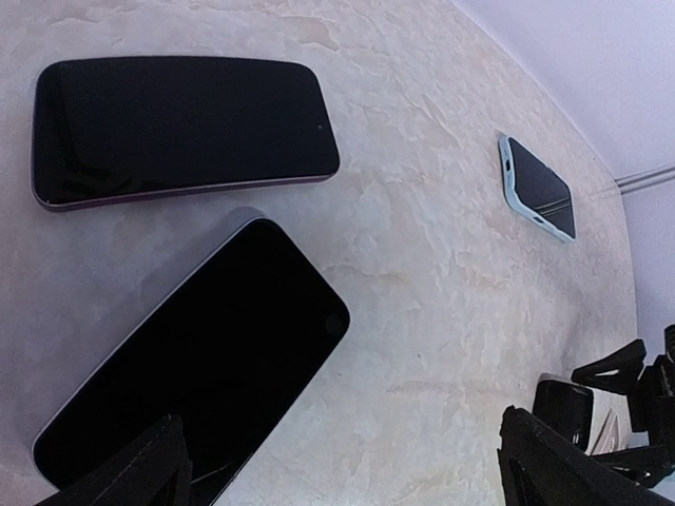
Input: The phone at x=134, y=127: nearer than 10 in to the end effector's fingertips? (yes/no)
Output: yes
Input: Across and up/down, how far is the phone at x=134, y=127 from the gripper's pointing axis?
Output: 3.4 in left, 3.0 in up
